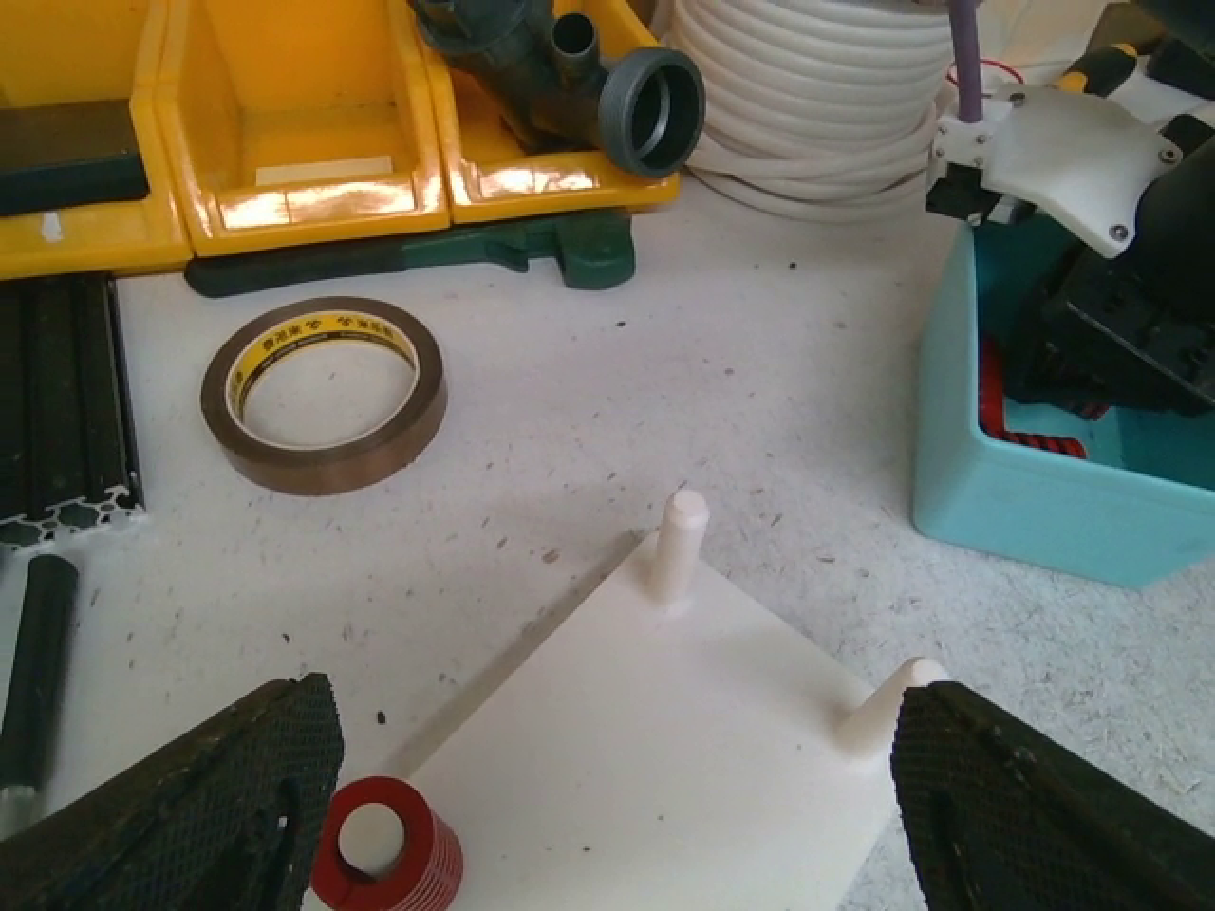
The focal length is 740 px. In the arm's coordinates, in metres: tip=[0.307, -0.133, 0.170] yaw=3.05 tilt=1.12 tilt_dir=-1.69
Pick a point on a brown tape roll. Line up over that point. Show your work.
Brown tape roll: pixel (365, 460)
Going straight down, the gripper lands at: (597, 908)
Offset right in the image ≈ -0.096 m
Offset up in the image ≈ 0.150 m
Image right, in the arm's axes = (cos(yaw), sin(yaw)) = (cos(3.05), sin(3.05)) = (-0.996, 0.091)
Image up, in the arm's axes = (-sin(yaw), cos(yaw)) = (-0.091, -0.996)
Move = offset right × image right + offset up × image up = -0.096 × (-0.996, 0.091) + 0.150 × (-0.091, -0.996) = (0.082, -0.158) m
Goal = tip + move = (0.307, -0.133) + (0.082, -0.158) = (0.389, -0.291) m
Length of the move = √(0.082² + (-0.158)²) = 0.178 m
Lined up to begin with (within 0.02 m)? 0.178 ≥ 0.02, so no
